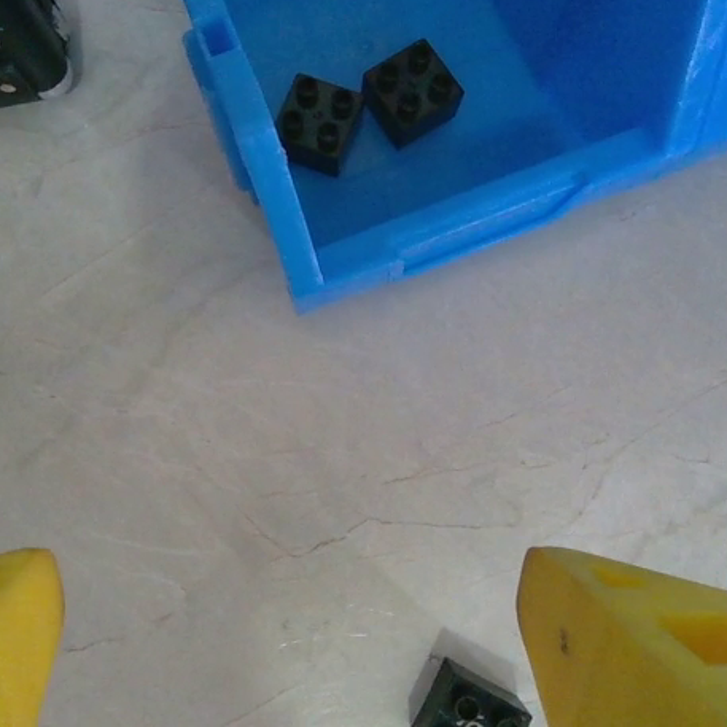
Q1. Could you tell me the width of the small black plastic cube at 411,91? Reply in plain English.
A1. A grasp on the small black plastic cube at 411,91 requires a jaw opening of about 1.4 in.

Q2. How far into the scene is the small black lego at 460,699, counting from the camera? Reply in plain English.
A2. From the lens, the small black lego at 460,699 is about 9.0 in away.

